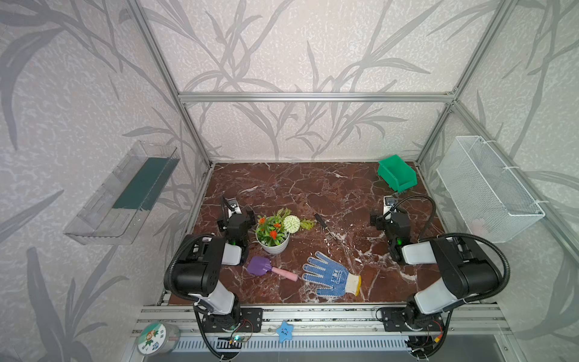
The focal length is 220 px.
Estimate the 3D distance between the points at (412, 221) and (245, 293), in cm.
76.8
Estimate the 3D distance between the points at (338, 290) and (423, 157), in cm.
86.5
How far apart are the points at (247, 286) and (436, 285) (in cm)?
62.0
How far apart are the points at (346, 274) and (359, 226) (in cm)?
22.6
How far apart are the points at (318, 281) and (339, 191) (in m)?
0.445
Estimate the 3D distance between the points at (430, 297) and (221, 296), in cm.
55.7
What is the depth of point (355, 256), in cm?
90.1
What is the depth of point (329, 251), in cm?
91.2
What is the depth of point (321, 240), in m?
0.945
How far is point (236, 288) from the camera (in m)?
0.825
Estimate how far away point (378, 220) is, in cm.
86.4
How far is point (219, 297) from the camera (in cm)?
57.3
